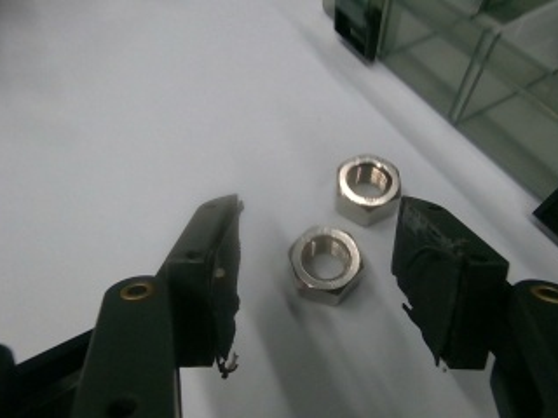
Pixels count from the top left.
Q1. I'd like to know the width of the nut at <368, 183>. (Unit: centimetres) Leave out the unit.
A1. 2.0

Q2. How far does the nut at <368, 183> lie from the point of view of this shot in centimetres? Leave out the unit.
A2. 13.7

